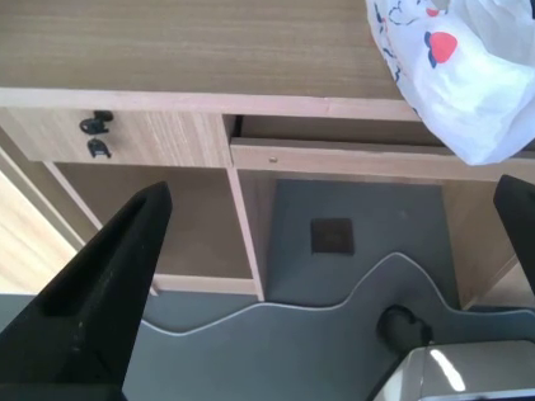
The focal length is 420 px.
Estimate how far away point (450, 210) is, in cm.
106.4
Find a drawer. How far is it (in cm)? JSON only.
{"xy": [153, 137], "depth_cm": 49.8}
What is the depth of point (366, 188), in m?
1.14
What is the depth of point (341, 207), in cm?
111.3
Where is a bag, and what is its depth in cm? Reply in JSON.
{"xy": [468, 57], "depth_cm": 31.3}
